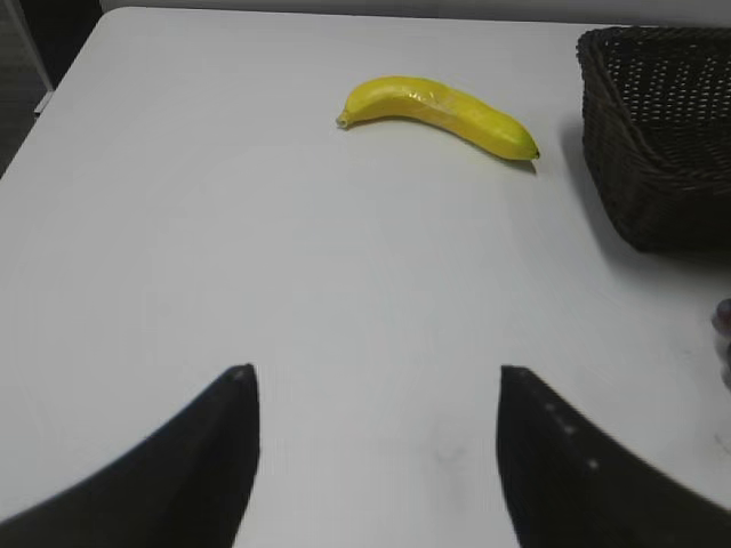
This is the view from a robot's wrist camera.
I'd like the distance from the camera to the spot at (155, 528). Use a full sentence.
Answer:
The estimated depth of the spot at (155, 528) from the camera is 2.7 inches.
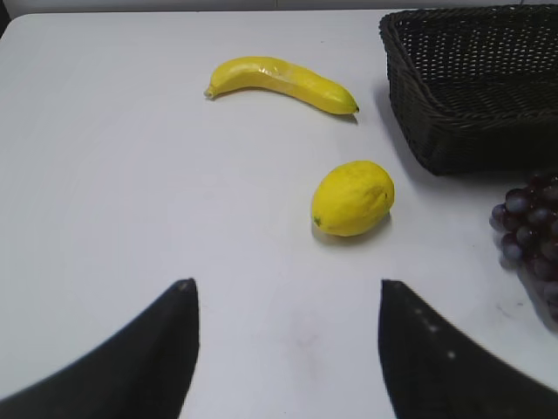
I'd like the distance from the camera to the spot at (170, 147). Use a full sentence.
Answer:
The estimated depth of the spot at (170, 147) from the camera is 20.3 inches.
